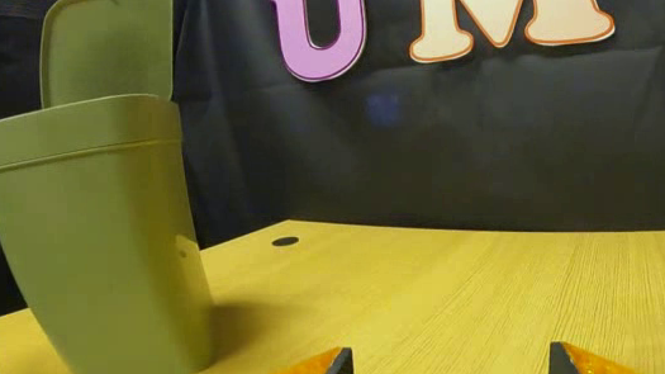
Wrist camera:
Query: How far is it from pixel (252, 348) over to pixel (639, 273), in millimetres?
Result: 469 mm.
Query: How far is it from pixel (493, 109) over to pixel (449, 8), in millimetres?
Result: 225 mm.
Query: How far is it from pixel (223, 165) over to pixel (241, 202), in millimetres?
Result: 126 mm.
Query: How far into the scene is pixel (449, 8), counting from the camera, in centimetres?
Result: 62.2 cm.
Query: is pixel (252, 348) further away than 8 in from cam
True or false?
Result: True.
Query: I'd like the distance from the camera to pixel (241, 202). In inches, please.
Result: 41.7 in.
